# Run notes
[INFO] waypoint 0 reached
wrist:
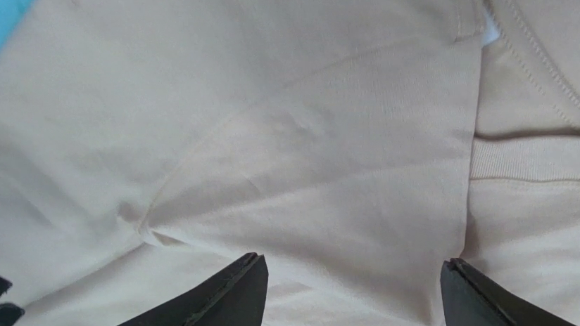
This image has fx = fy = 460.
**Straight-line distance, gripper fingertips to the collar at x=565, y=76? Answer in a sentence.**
It's 116 mm.

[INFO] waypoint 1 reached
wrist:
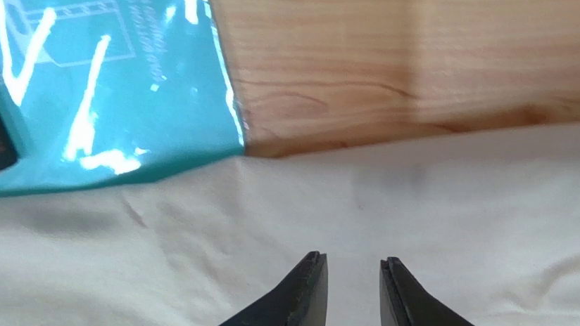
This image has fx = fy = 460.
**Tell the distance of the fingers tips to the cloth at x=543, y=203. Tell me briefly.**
Roughly 91 mm.

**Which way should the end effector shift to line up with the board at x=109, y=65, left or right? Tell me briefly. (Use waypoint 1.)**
Hmm, left.

